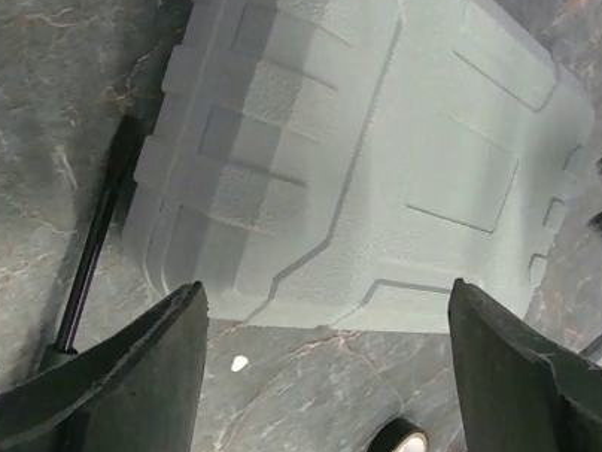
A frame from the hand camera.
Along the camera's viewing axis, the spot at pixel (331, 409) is 29 cm out.
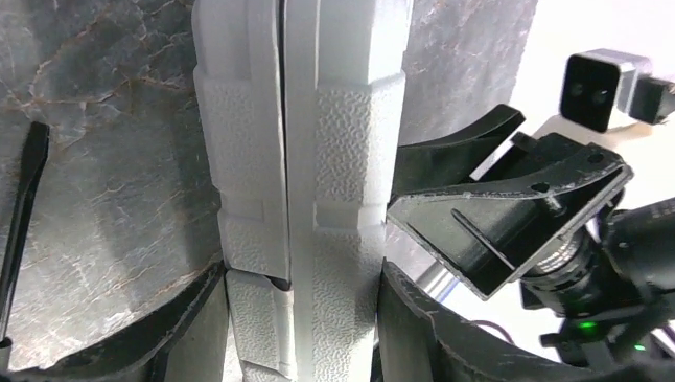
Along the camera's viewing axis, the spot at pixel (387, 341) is 12 cm out.
